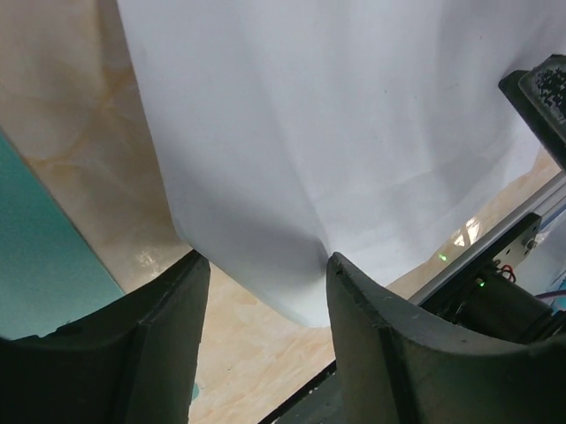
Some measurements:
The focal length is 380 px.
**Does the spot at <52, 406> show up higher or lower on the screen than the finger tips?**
Lower.

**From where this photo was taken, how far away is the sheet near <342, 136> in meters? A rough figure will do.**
0.16m.

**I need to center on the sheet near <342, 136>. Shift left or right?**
Right.

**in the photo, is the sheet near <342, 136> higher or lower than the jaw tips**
Higher.

